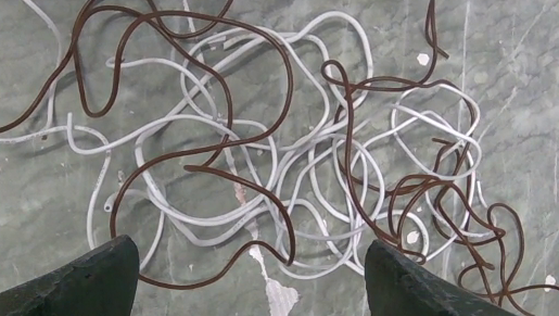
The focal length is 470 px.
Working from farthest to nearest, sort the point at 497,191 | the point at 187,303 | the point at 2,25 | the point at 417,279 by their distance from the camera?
the point at 497,191 > the point at 187,303 > the point at 2,25 > the point at 417,279

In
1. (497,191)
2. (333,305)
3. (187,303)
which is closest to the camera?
(187,303)

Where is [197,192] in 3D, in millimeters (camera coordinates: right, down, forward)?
(-37, 16, 208)

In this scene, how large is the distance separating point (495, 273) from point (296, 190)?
135mm

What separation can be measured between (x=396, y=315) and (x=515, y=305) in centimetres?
20.4

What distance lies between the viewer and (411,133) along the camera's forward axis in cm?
25.0

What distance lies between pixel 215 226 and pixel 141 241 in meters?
0.033

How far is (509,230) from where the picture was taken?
274 millimetres

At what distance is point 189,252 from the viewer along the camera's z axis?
206 millimetres

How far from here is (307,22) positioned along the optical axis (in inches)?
9.08

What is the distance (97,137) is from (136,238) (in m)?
0.046

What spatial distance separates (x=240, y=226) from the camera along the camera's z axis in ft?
0.702

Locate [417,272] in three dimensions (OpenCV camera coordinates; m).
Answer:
(0.032, 0.027, 0.109)

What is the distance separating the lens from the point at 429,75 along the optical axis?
254 mm

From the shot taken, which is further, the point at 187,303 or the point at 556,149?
the point at 556,149

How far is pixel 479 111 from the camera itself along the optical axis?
0.267 meters

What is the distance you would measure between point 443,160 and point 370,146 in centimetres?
4.7

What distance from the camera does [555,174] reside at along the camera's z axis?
287mm

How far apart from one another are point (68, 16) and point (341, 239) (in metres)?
0.158

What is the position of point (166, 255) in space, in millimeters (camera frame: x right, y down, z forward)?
(-50, 43, 202)

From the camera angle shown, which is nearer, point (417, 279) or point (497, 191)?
point (417, 279)

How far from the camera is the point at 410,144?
0.250 meters

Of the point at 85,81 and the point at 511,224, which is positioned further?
the point at 511,224
